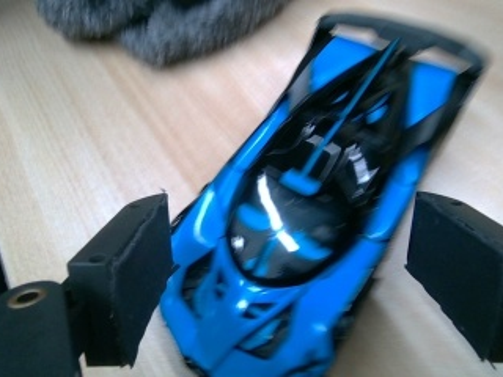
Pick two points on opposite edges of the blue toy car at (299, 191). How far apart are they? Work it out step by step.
True span ~ 6.4 cm
Opposite edges: (234, 158), (389, 238)
Apparent span = sqrt((389 - 234)**2 + (238 - 158)**2) = 174 px
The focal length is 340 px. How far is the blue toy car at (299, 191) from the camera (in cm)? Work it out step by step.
Distance from the camera = focal length * true span / apparent span = 340 * 6.4 / 174 = 12.5 cm
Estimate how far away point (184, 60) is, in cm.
19.4
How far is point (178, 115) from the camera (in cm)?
17.4
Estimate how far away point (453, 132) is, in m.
0.152
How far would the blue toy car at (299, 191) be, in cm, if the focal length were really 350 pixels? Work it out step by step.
Distance from the camera = focal length * true span / apparent span = 350 * 6.4 / 174 = 12.9 cm
